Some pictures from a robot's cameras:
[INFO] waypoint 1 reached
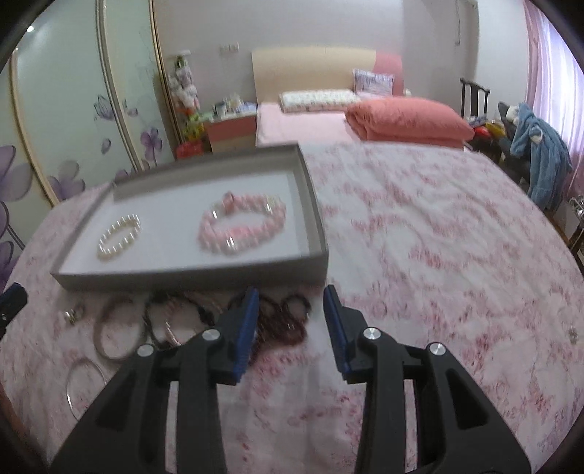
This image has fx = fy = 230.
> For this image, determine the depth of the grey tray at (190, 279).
15.5 centimeters
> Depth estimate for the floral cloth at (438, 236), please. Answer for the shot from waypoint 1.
19.8 centimeters
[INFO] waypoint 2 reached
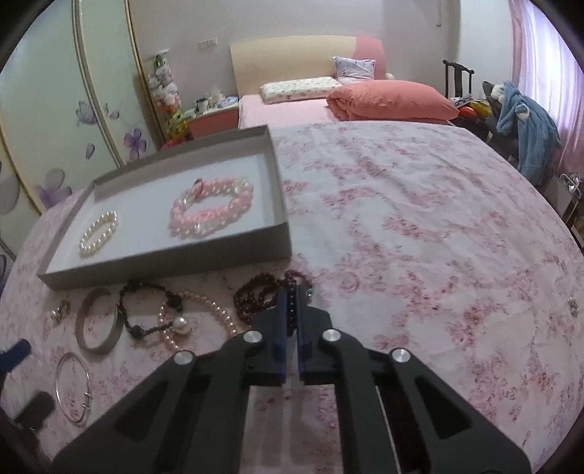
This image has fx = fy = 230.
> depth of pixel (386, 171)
23.4 centimeters
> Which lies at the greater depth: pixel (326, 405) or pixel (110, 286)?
Pixel (110, 286)
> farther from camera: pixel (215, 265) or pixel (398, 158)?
Pixel (398, 158)
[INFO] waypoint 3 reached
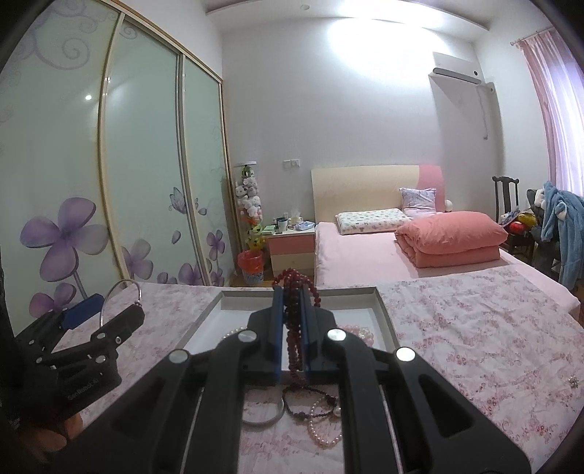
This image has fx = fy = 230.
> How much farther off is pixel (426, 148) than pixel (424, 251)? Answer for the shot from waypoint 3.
94.2 centimeters
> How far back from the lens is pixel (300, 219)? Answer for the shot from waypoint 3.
230.6 centimeters
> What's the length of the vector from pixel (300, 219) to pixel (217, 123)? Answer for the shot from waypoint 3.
137.0 centimeters
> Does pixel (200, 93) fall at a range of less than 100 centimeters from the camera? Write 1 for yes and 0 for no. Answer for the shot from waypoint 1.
0
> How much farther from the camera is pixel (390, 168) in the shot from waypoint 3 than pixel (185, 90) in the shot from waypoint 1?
58.8 centimeters
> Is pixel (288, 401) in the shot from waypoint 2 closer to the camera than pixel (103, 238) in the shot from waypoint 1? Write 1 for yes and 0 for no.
1
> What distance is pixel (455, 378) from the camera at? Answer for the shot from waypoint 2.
9.0 centimeters
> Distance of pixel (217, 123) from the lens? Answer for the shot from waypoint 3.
207.5 centimeters
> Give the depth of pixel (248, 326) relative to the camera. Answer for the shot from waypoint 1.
9.1 centimeters
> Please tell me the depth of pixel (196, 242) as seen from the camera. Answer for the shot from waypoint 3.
167.7 centimeters
